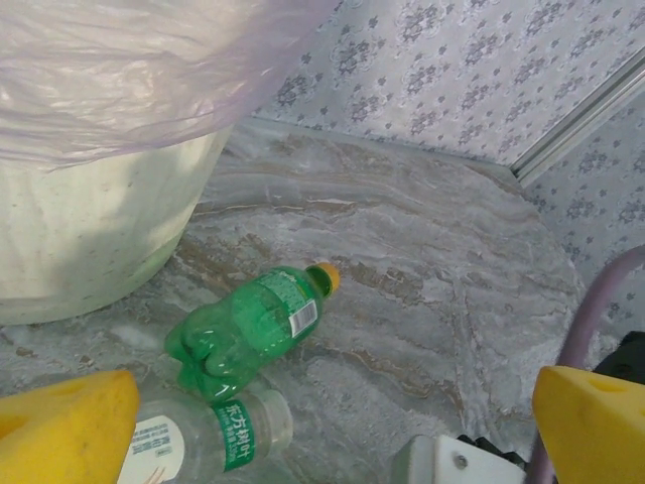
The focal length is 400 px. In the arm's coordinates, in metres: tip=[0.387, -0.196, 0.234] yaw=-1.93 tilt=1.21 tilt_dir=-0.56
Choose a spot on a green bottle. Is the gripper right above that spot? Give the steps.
Green bottle: pixel (229, 337)
Spot straight below the gripper: below the image
Gap right in the image ≈ 0.004 m
Gap up in the image ≈ 0.085 m
Image right, in the arm's axes = (cos(yaw), sin(yaw)) = (cos(-1.93), sin(-1.93)) = (-0.352, -0.936)
Image up, in the arm's axes = (-sin(yaw), cos(yaw)) = (0.936, -0.352)
Move = gap right × image right + gap up × image up = 0.004 × (-0.352, -0.936) + 0.085 × (0.936, -0.352) = (0.078, -0.034) m
Goal = tip + move = (0.387, -0.196) + (0.078, -0.034) = (0.465, -0.230) m
Length of the move = √(0.078² + (-0.034)²) = 0.085 m
Lined up (within 0.02 m)? 0.085 ≥ 0.02, so no
